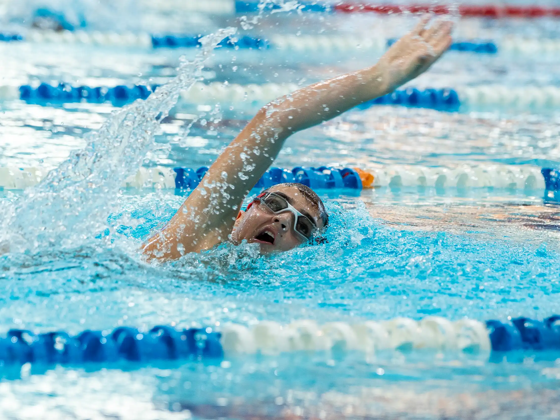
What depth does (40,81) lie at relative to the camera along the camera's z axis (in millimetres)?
11233

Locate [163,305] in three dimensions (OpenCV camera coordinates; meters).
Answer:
(-0.33, 0.27, 4.46)

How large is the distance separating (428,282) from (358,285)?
0.26m

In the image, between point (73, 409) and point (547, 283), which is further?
point (547, 283)

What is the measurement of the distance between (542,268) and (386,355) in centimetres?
149

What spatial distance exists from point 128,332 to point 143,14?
585 inches

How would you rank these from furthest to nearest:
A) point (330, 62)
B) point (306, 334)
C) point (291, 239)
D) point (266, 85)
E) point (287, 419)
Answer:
point (330, 62), point (266, 85), point (291, 239), point (306, 334), point (287, 419)

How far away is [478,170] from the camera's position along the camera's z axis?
8.31 m

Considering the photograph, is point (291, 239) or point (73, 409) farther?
point (291, 239)

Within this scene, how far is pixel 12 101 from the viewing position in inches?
411

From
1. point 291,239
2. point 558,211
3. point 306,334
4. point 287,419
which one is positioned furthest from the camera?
point 558,211

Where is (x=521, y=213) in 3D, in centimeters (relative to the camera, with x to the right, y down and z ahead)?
(111, 1, 727)

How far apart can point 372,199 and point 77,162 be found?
2810 millimetres

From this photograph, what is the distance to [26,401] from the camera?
3443mm

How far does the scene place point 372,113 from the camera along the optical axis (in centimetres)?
1102

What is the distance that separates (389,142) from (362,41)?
600 centimetres

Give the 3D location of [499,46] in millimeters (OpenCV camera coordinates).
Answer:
(2233, -1666, 16111)

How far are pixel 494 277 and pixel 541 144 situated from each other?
4.50 metres

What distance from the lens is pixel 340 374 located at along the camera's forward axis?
153 inches

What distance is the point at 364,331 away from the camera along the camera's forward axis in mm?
4242

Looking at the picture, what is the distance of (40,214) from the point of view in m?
4.91

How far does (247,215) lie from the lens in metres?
5.16

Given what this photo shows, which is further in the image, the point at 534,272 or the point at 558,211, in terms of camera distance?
the point at 558,211
